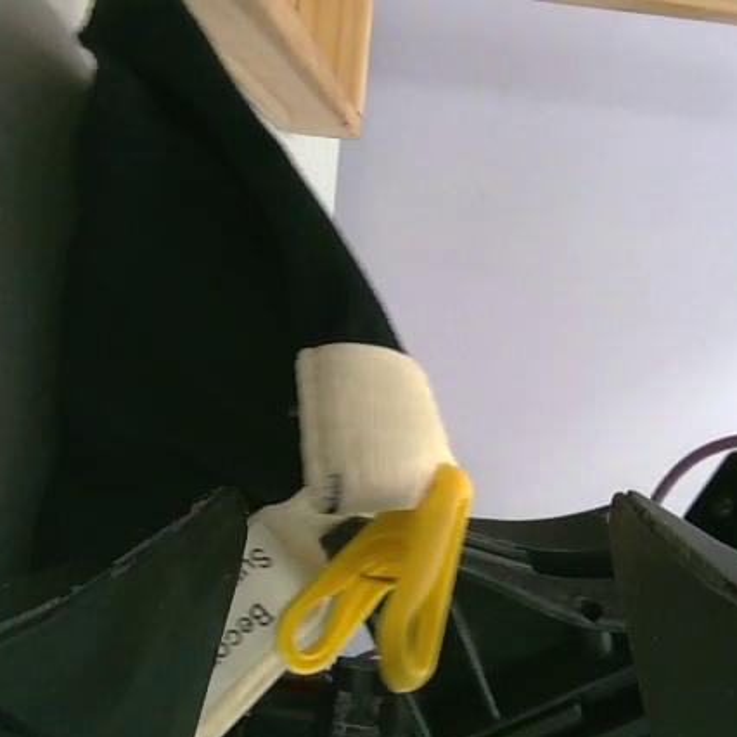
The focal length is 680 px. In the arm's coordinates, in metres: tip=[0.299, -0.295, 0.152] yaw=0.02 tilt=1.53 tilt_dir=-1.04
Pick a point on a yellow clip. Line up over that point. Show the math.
Yellow clip: pixel (405, 557)
Going straight down, the gripper lands at: (406, 499)
Offset right in the image ≈ -0.012 m
Offset up in the image ≈ 0.004 m
Image right, in the arm's axes = (cos(yaw), sin(yaw)) = (cos(0.02), sin(0.02)) = (1.000, 0.020)
Image up, in the arm's axes = (-sin(yaw), cos(yaw)) = (-0.020, 1.000)
Move = offset right × image right + offset up × image up = -0.012 × (1.000, 0.020) + 0.004 × (-0.020, 1.000) = (-0.012, 0.004) m
Goal = tip + move = (0.299, -0.295) + (-0.012, 0.004) = (0.287, -0.291) m
Length of the move = √((-0.012)² + 0.004²) = 0.013 m
Lined up before moving (within 0.02 m)? 0.013 < 0.02, so yes
